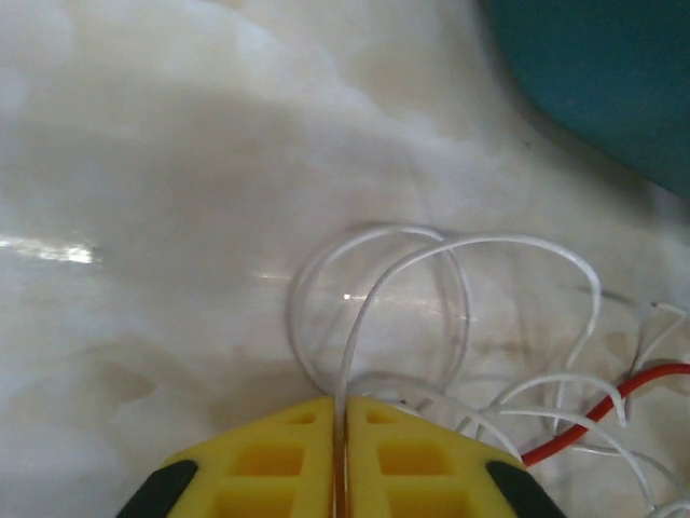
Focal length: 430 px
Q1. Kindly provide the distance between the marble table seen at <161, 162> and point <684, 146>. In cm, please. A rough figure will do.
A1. 11 centimeters

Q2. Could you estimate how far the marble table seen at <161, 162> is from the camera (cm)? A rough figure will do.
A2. 8 centimeters

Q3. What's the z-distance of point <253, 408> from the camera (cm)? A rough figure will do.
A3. 9 centimeters

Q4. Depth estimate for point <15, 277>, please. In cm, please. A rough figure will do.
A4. 7 centimeters

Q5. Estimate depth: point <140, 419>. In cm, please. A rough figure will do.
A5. 8 centimeters

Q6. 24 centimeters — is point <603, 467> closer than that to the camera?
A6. yes

